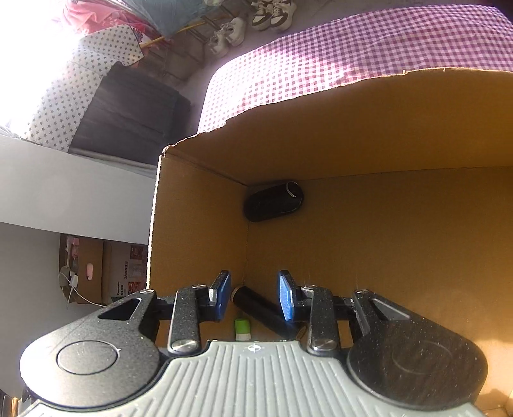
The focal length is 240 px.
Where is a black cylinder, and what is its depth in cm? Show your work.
Pixel: (252, 303)
Edges: (259, 321), (272, 302)
Apparent size = sqrt((272 - 259)^2 + (321 - 302)^2) = 23 px
Real size: about 2.0 cm
Depth = focal length * real size / apparent size = 240 * 2.0 / 23 = 20.9 cm
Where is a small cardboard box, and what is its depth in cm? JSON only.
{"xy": [394, 217], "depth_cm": 15.6}
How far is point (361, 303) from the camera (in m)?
0.077
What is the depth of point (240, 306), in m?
0.211
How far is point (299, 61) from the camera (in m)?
0.237
